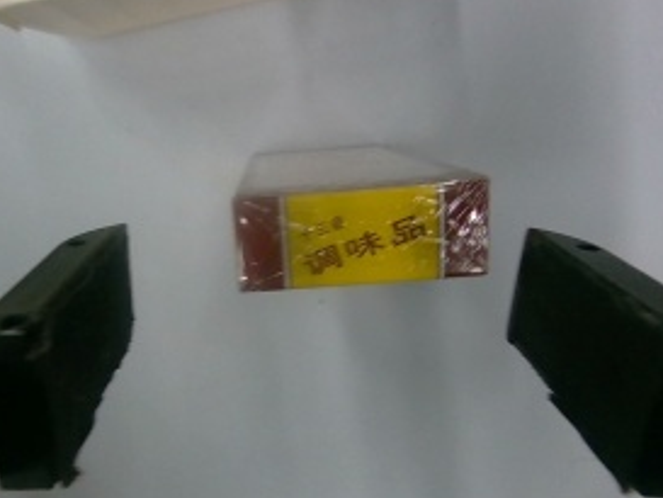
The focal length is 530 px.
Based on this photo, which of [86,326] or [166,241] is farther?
[166,241]

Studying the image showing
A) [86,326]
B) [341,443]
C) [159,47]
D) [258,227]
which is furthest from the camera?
[341,443]

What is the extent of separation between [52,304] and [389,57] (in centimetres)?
19.8

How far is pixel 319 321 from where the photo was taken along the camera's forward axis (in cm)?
25.6

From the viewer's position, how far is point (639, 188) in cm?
25.9

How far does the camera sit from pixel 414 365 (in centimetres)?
26.7

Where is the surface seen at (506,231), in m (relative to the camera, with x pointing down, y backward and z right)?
(-0.008, -0.256, 0.080)

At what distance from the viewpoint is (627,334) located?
0.256ft

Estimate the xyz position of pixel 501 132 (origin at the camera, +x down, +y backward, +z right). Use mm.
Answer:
(-52, -245, 75)

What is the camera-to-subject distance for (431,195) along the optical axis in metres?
0.123

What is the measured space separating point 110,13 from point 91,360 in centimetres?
13.9

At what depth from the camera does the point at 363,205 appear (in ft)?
0.398

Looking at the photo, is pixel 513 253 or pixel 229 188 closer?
pixel 229 188

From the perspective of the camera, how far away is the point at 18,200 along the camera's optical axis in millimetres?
228

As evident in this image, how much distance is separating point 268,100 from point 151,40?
0.186 ft

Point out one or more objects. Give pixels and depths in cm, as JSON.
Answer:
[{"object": "box", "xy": [363, 234], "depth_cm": 12.3}]

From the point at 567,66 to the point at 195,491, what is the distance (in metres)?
0.272

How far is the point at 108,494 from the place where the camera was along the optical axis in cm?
26.7
